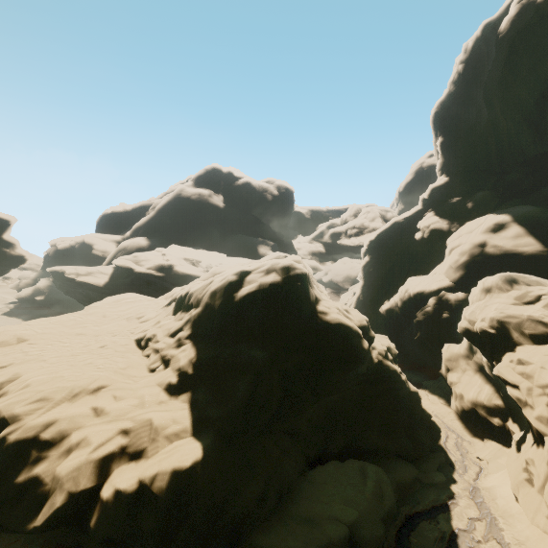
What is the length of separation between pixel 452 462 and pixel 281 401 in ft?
45.3

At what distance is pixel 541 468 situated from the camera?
480 inches

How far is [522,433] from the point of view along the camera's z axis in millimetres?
16724

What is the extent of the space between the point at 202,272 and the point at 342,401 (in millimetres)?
40146

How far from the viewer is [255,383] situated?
1145 centimetres

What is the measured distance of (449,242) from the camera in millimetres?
33409

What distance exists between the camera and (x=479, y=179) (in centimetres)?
3773

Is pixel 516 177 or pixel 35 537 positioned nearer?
pixel 35 537

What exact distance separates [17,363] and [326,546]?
46.2ft

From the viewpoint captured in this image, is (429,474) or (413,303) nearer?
(429,474)

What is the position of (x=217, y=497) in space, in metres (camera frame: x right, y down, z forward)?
(-1.67, 6.65, 8.96)

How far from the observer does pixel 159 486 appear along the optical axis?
8.22m

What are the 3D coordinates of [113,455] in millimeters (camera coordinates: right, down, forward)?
(-4692, 5342, 9033)

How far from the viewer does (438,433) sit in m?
19.1

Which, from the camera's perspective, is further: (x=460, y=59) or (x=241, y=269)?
(x=460, y=59)

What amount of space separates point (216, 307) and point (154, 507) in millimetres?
6729

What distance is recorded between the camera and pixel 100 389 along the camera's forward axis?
1104 centimetres

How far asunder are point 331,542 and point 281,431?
448cm

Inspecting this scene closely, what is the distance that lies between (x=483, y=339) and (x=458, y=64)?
3801 centimetres

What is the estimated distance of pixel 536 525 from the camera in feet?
38.0

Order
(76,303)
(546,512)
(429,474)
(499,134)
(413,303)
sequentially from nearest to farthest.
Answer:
(546,512), (429,474), (413,303), (499,134), (76,303)

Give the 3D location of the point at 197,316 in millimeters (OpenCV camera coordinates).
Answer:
(-3387, 1901, 13724)

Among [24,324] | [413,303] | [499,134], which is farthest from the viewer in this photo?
[499,134]
